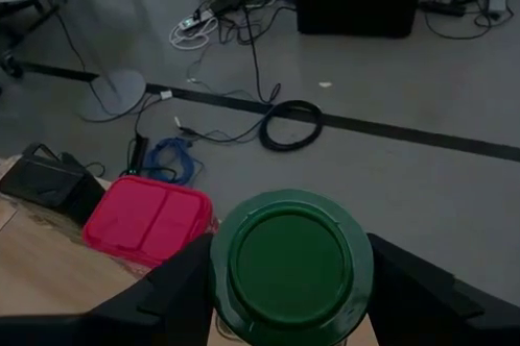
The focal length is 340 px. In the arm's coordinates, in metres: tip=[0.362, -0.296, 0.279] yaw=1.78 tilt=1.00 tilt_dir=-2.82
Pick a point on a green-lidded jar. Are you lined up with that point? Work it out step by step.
Green-lidded jar: at (290, 265)
Spot straight below the gripper: (287, 247)
Gap right in the picture ≈ 0.002 m
Gap up in the picture ≈ -0.015 m
Picture right, in the arm's axes = (cos(yaw), sin(yaw)) = (cos(1.78), sin(1.78)) = (-0.208, 0.978)
Picture up, in the arm's axes = (-sin(yaw), cos(yaw)) = (-0.978, -0.208)
Move = gap right · picture right + gap up · picture up = 0.002 · (-0.208, 0.978) + (-0.015) · (-0.978, -0.208) = (0.014, 0.005) m
New position = tip + move = (0.362, -0.296) + (0.014, 0.005) = (0.376, -0.291) m
Length of the move = √(0.014² + 0.005²) = 0.015 m
Lined up (within 0.02 m)? 0.015 < 0.02, so yes
